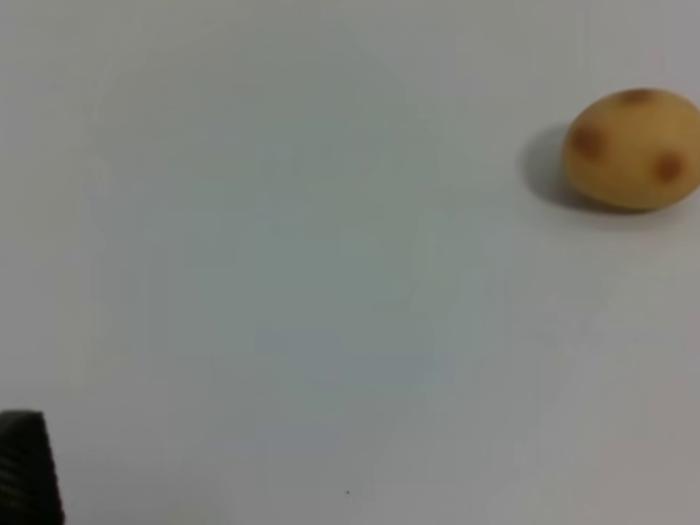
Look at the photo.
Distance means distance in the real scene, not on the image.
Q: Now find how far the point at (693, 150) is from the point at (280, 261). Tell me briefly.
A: About 0.220 m, straight-line.
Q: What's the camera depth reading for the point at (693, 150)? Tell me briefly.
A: 0.418 m.
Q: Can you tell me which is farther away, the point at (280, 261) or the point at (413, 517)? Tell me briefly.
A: The point at (280, 261), by depth.
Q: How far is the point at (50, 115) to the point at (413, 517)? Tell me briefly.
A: Best guess: 0.336 m.
